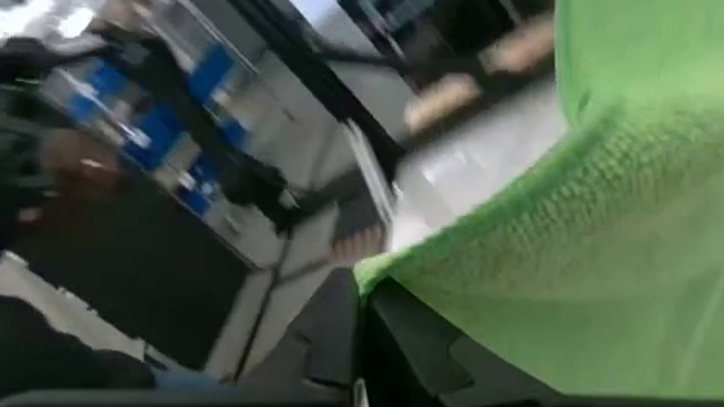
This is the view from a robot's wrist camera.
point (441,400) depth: 6.0 centimetres
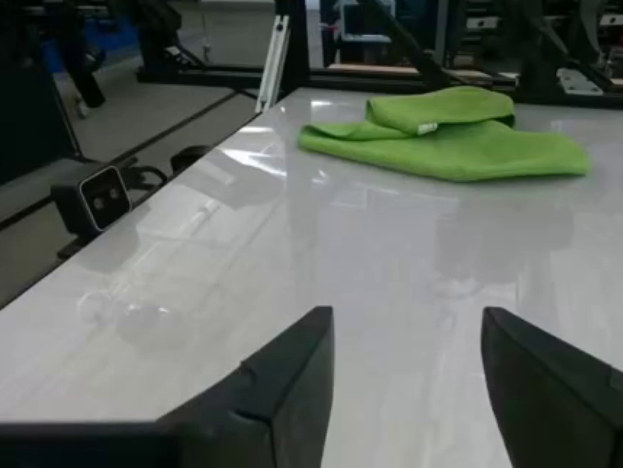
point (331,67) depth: 76.5 centimetres
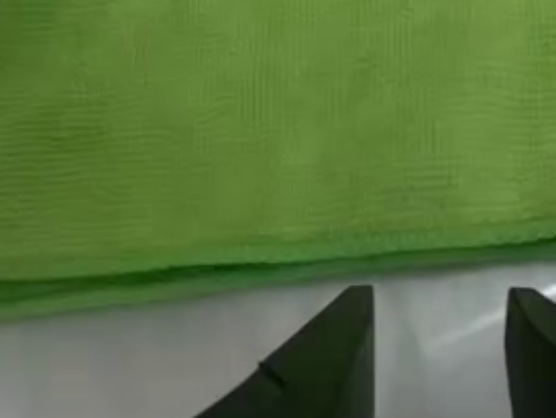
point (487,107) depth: 13.6 centimetres
